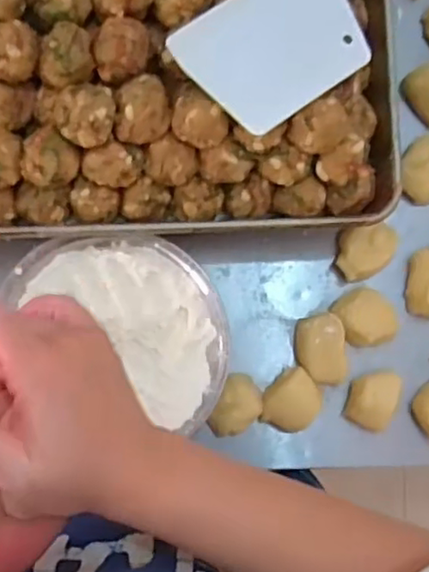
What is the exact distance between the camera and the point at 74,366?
305 millimetres

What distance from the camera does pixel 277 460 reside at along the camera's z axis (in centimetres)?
66.9

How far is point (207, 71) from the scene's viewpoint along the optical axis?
481 millimetres

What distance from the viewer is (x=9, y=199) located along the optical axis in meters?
0.511

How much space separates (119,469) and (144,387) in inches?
9.02

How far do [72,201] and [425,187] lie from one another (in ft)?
0.994

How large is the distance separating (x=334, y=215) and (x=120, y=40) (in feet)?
0.698

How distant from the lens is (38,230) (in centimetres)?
49.9

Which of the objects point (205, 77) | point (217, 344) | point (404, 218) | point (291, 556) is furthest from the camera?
point (404, 218)

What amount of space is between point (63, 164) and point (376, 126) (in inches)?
9.84

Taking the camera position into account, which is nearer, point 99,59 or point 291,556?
point 291,556

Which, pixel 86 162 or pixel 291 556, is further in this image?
pixel 86 162

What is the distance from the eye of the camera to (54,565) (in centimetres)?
36.5

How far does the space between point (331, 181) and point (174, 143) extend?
0.126 meters

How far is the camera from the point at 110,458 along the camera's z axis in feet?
0.999

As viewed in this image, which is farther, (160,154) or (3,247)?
(3,247)

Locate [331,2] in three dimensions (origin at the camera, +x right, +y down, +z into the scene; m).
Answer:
(0.083, -0.202, 0.496)

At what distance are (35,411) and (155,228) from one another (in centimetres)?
24.5

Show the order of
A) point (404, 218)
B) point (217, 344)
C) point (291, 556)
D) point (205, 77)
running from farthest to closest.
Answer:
point (404, 218) > point (217, 344) > point (205, 77) > point (291, 556)

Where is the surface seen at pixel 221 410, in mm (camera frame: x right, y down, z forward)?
(5, 106, 546)

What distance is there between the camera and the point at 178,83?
49.5 cm

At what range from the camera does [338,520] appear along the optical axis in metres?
0.336

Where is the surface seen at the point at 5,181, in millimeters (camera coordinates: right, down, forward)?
(-158, -78, 493)
